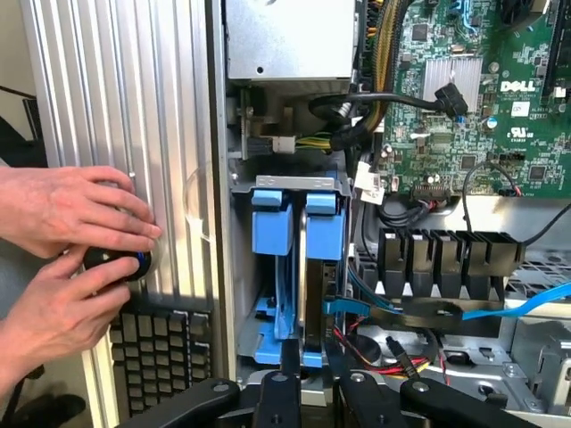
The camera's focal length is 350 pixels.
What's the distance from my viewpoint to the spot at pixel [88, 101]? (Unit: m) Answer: The camera is separated from the spot at pixel [88, 101] by 0.370 m.
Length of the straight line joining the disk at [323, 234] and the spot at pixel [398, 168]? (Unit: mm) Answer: Measured in 3D, the distance from the disk at [323, 234] to the spot at pixel [398, 168] is 152 mm.
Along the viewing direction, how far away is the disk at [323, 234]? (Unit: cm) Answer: Looking through the camera, the disk at [323, 234] is about 20.0 cm away.
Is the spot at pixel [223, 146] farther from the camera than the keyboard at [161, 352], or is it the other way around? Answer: Comparing the keyboard at [161, 352] and the spot at pixel [223, 146], the more distant object is the keyboard at [161, 352].
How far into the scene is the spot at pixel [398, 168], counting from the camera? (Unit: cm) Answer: Measured from the camera, the spot at pixel [398, 168] is 31.7 cm away.
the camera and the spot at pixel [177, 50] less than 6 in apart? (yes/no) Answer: No
